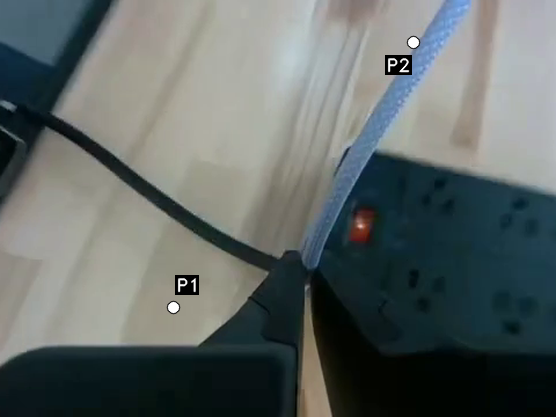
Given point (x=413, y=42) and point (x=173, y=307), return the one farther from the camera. Point (x=413, y=42).
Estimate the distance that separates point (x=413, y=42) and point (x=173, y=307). 10.2 inches.
